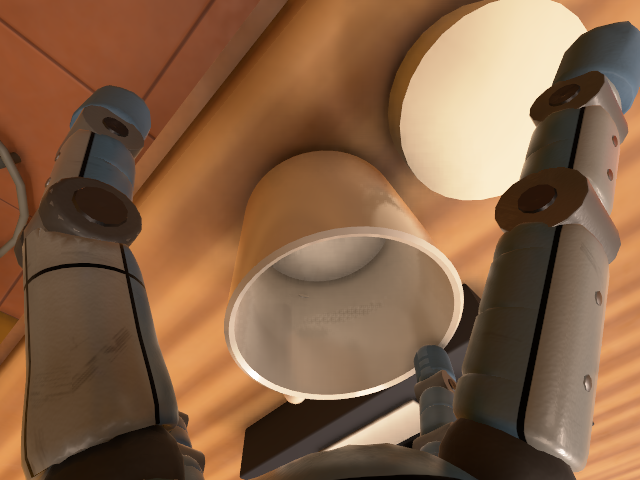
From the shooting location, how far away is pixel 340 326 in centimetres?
20.2

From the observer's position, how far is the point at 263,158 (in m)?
0.195

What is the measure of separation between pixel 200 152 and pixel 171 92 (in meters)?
0.784

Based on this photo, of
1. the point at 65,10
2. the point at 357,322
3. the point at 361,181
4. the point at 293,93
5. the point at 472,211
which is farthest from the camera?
the point at 65,10

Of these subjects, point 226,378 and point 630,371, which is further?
point 630,371

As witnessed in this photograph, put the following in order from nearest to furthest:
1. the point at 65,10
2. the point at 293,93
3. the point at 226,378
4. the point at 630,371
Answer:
the point at 293,93 < the point at 226,378 < the point at 630,371 < the point at 65,10

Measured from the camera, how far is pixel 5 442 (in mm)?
334

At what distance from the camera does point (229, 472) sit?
392mm

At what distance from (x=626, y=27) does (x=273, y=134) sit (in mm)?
148

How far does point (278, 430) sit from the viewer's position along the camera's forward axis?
12.04 inches

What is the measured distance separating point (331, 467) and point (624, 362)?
1.371ft

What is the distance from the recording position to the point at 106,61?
2.635 ft

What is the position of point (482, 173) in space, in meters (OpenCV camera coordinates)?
(0.081, -0.033, 0.170)

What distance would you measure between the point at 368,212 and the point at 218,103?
0.388ft

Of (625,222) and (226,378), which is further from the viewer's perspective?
(226,378)

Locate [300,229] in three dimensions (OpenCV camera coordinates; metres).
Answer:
(-0.007, -0.004, 0.120)

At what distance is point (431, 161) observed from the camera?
0.167m

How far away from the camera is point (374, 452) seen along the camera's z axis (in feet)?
0.110

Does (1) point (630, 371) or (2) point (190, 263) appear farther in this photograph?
(1) point (630, 371)

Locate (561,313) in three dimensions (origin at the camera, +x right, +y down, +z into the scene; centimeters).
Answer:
(3.2, 1.0, 4.6)

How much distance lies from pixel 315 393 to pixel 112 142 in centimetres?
14.0

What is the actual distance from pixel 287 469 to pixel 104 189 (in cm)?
5.6

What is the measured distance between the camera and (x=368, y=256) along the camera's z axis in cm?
22.9
